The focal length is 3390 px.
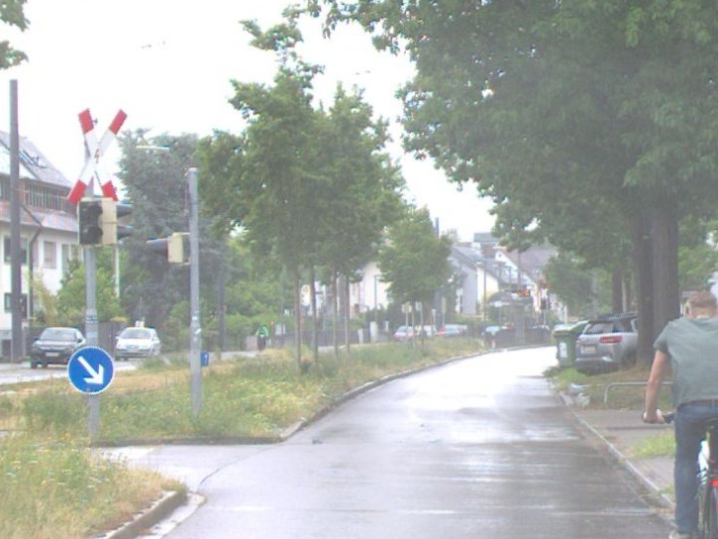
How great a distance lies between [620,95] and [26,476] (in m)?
36.8

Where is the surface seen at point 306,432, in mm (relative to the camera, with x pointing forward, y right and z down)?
(43341, -668, 2063)

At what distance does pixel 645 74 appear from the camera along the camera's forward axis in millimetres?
61230

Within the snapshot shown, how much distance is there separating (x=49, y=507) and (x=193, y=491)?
564 cm

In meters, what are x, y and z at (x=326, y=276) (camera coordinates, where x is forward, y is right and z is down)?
(69.75, -0.67, 0.15)

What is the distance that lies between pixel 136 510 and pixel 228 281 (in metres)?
23.3

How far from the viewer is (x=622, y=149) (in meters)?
62.7

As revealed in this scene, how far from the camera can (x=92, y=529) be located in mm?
21104

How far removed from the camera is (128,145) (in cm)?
4293

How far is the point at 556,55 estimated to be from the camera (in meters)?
59.6

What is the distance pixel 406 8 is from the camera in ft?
193

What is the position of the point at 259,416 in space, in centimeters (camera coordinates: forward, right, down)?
(4300, -125, 185)

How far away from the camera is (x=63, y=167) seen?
4287cm

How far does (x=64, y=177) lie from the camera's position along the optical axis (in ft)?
141

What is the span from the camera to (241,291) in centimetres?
4290
